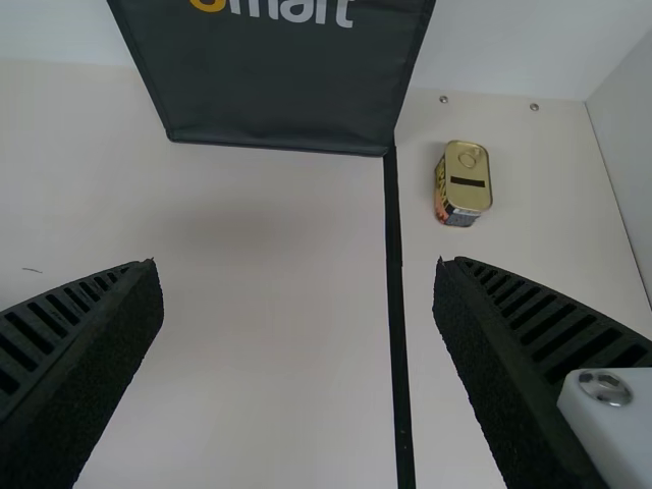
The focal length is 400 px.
Estimate the width of the can at column 463, row 182: is it below 3.3 centimeters? Yes or no?
no
Along the camera's axes, how far is it from the can at column 463, row 182 to the black strip at column 392, row 213 in each of left/right, up/down and forward/back? Report lengths in centimetres. Positive means right and up and forward.
[-8.0, -3.5, +2.7]
